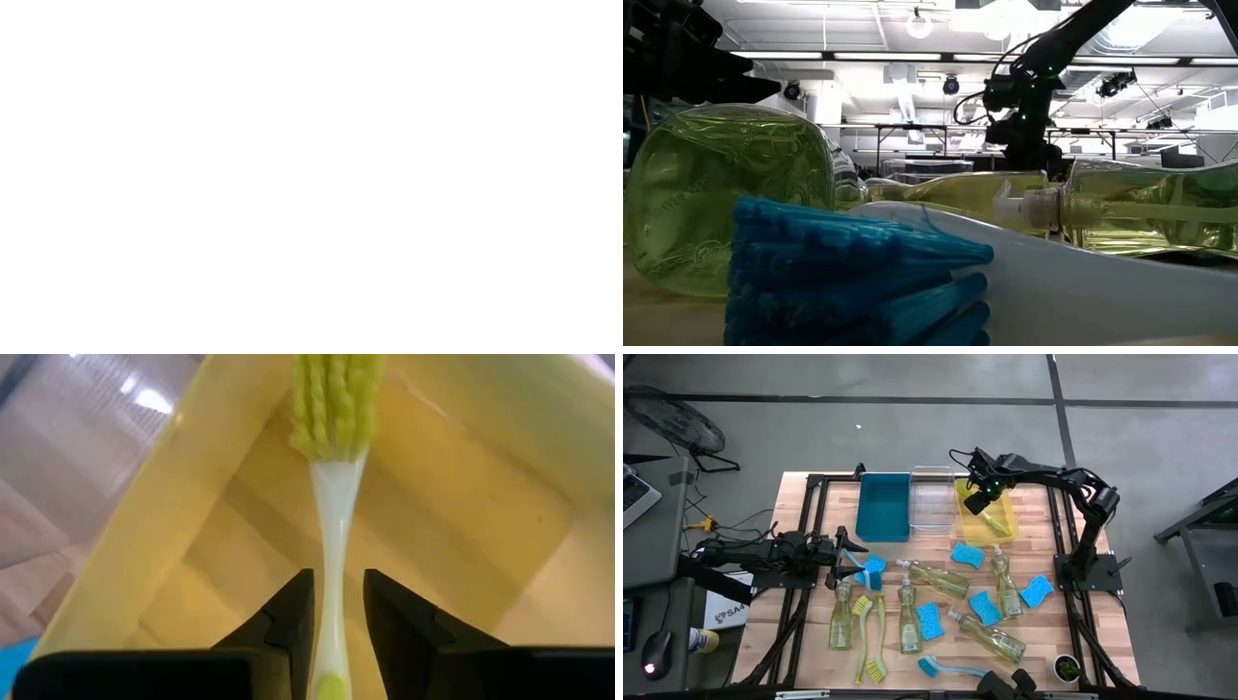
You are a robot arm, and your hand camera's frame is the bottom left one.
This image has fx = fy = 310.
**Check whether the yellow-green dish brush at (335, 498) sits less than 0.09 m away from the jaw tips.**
yep

